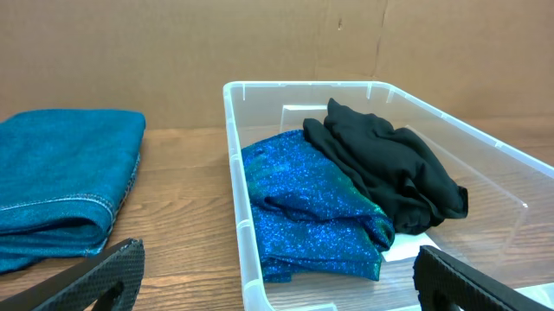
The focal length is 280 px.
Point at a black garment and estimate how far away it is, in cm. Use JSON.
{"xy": [391, 165], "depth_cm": 32.1}
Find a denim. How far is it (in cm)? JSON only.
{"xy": [70, 155], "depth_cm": 37.0}
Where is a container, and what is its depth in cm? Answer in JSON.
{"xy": [500, 240], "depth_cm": 30.2}
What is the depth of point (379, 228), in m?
0.282
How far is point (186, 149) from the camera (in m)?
0.515
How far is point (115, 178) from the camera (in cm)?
33.0
